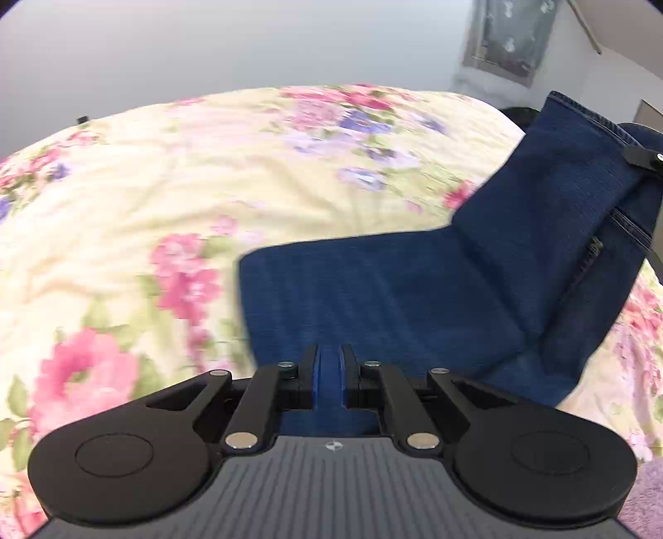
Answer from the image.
Do you see a floral bedspread anywhere? Return a boolean.
true

What's the range from the camera to the spot at (403,171)? (Unit: cm)
45.4

How far back from the lens is the jeans @ (414,299)? (Unit: cm)
30.8

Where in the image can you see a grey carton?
can't see any grey carton

